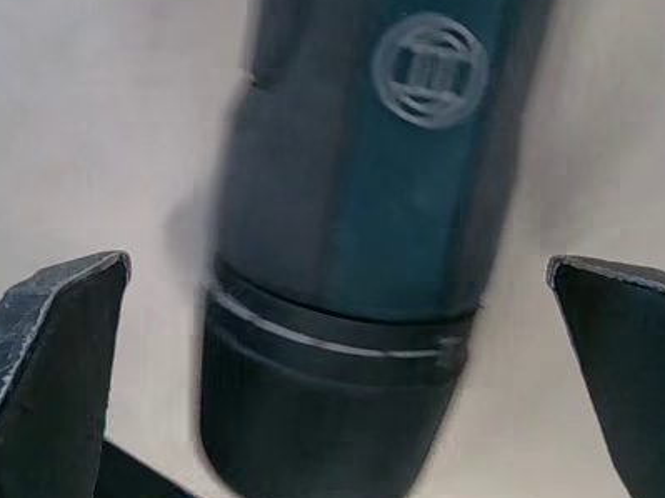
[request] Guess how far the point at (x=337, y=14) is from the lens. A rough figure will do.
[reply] 3 in
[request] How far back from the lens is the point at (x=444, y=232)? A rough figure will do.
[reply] 3 in
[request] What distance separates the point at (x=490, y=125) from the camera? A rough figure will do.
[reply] 3 in
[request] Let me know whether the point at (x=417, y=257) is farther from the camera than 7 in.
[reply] Nope
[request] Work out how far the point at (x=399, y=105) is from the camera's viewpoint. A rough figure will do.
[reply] 3 in
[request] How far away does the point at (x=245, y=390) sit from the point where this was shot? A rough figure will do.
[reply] 4 in
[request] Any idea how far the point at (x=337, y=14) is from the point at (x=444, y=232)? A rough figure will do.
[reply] 1 in
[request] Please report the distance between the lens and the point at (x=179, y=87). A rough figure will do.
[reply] 4 in
